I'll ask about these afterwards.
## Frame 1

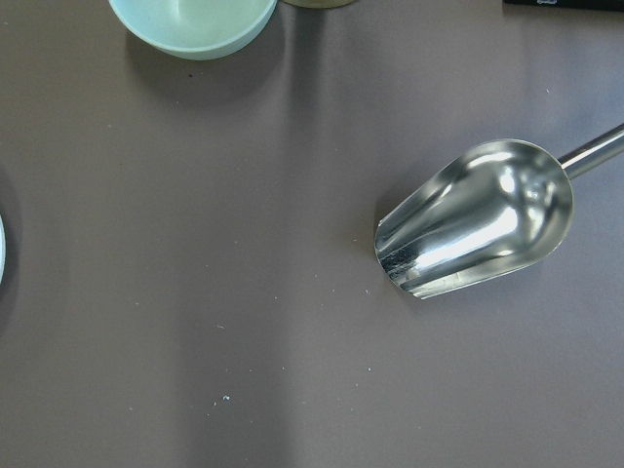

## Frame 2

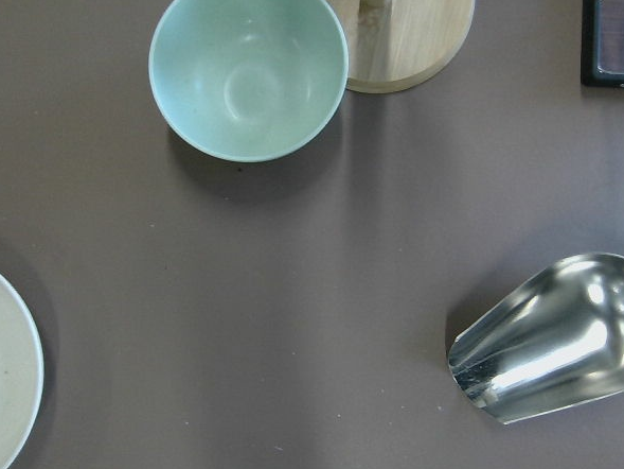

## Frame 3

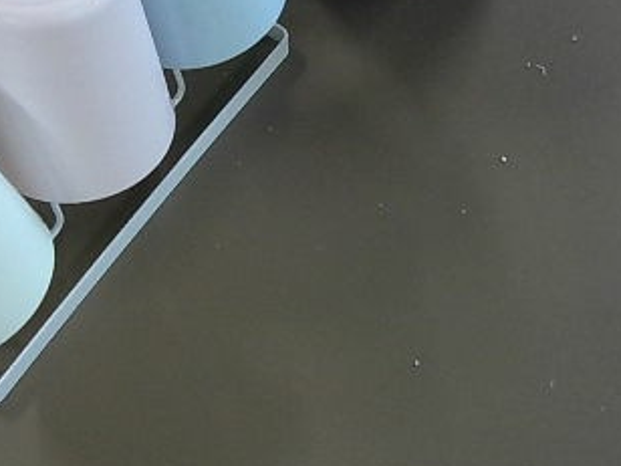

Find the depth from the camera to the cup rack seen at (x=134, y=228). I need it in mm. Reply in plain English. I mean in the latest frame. Judging by eye, the cup rack seen at (x=134, y=228) is 442 millimeters from the camera.
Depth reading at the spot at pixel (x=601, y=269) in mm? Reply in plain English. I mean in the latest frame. Measured from the camera, the spot at pixel (x=601, y=269) is 436 millimeters away.
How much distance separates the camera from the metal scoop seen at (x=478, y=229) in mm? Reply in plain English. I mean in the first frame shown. The distance from the camera to the metal scoop seen at (x=478, y=229) is 349 millimeters.
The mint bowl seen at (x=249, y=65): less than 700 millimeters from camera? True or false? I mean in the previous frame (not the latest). True.
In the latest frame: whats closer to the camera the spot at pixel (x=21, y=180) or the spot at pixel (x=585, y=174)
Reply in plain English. Out of the spot at pixel (x=21, y=180) and the spot at pixel (x=585, y=174), closest to the camera is the spot at pixel (x=21, y=180).
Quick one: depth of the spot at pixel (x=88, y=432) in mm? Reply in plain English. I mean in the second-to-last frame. Looking through the camera, the spot at pixel (x=88, y=432) is about 374 millimeters away.
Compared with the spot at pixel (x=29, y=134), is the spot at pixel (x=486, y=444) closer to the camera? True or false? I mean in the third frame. False.
